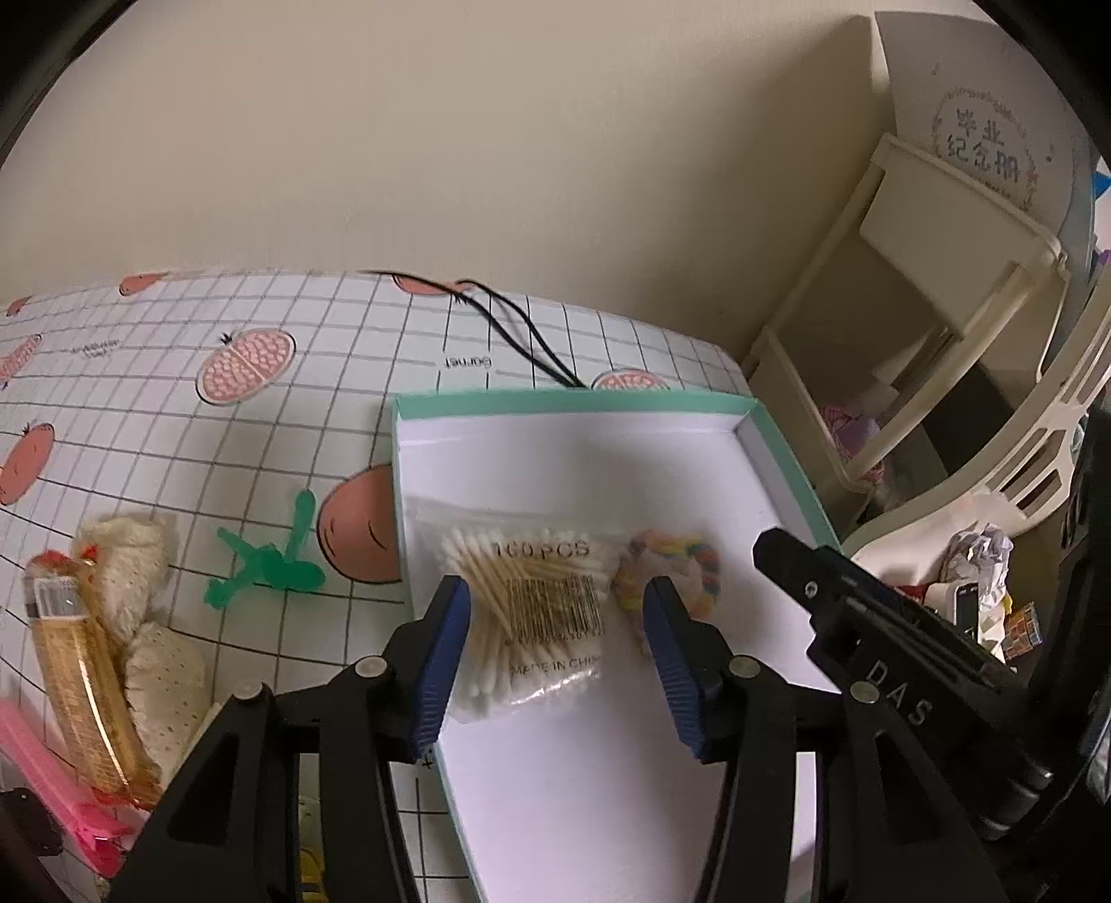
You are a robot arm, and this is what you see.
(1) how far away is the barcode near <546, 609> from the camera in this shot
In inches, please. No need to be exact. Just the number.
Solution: 6
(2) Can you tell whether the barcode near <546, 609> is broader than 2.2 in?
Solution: no
